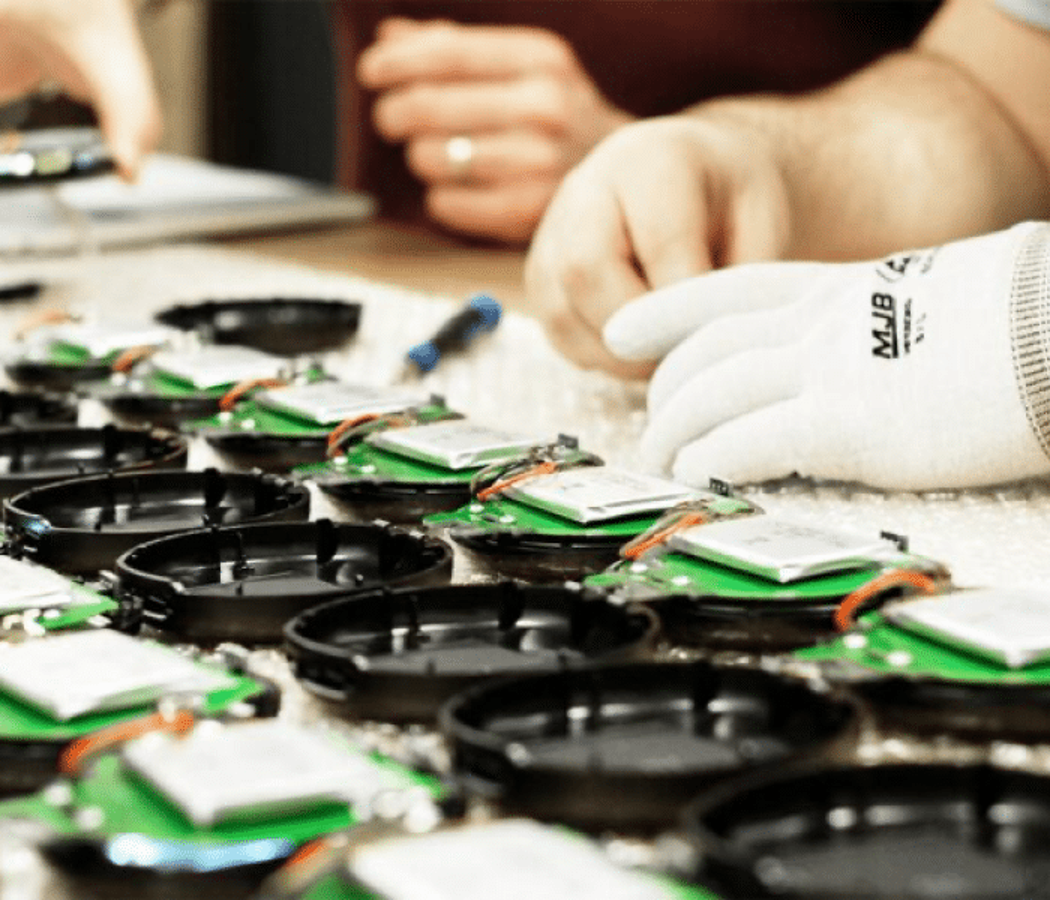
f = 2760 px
camera proximity the orange wire at (120, 737) vs the spot at (389, 630) - the orange wire at (120, 737)
distance from camera to the white battery pouch cell at (782, 548) - 76 centimetres
the spot at (774, 623) camera range - 73 centimetres
the spot at (701, 701) camera depth - 67 centimetres
the spot at (1020, 687) range from camera - 67 centimetres
the orange wire at (120, 737)–the white battery pouch cell at (782, 548) distance - 21 centimetres
